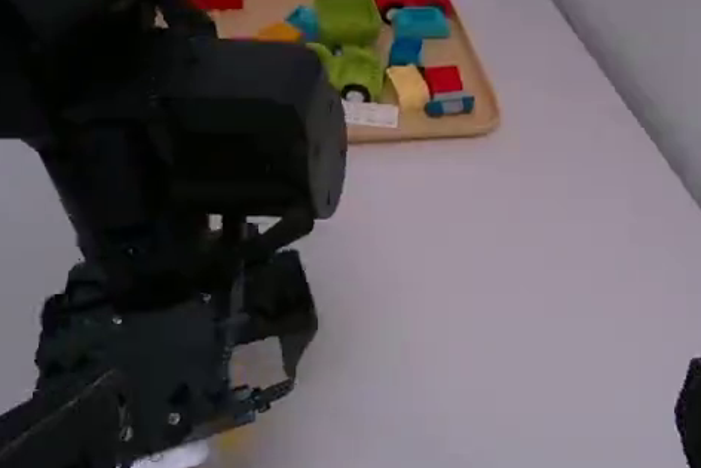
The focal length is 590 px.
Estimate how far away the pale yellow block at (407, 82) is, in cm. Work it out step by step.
Physical size ≈ 4.7 cm
Edges: (402, 67), (418, 109)
Apparent size = √((418 − 402)² + (109 − 67)²) = 45 px
Depth = focal length × physical size ÷ apparent size = 590 × 4.7 ÷ 45 = 61.6 cm
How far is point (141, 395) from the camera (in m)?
0.24
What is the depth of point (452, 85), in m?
0.57
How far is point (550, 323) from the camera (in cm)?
43.1
